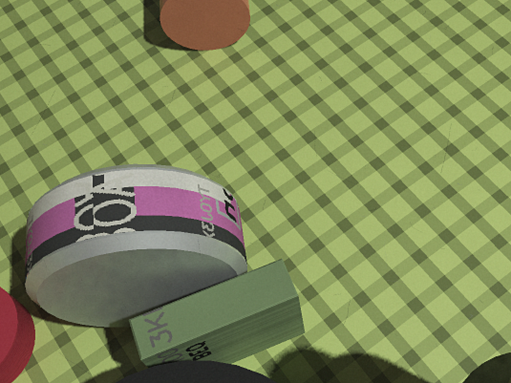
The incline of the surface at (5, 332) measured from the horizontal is 0 degrees.
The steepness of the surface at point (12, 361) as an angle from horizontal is 90 degrees.
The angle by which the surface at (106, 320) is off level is 90 degrees.
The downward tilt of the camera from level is 60 degrees.
